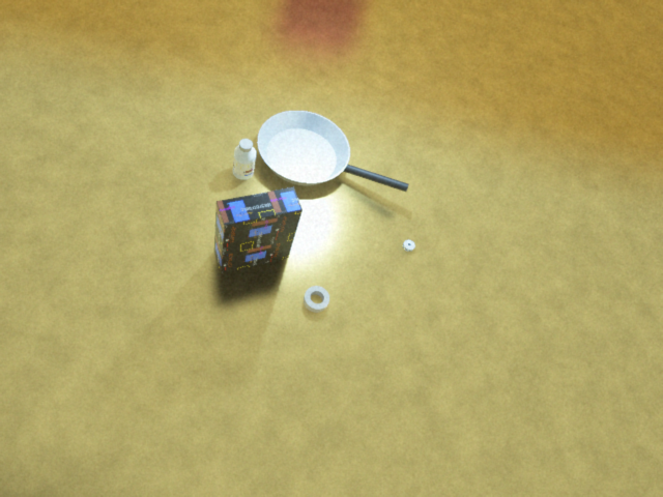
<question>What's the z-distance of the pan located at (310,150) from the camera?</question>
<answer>About 1.38 m from the camera.</answer>
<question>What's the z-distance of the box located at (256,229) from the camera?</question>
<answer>About 1.04 m from the camera.</answer>
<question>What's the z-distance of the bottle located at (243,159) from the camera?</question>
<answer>About 1.22 m from the camera.</answer>
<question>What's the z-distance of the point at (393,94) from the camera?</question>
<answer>About 1.56 m from the camera.</answer>
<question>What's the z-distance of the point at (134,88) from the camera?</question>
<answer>About 1.36 m from the camera.</answer>
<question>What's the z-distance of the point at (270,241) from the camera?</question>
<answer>About 1.10 m from the camera.</answer>
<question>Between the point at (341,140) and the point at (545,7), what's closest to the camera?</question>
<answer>Looks like the point at (341,140).</answer>
